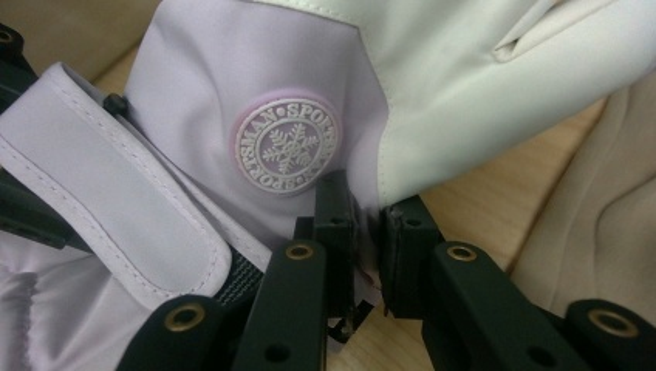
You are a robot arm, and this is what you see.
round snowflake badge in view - yes
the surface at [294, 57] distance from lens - 7.1 centimetres
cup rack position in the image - not found
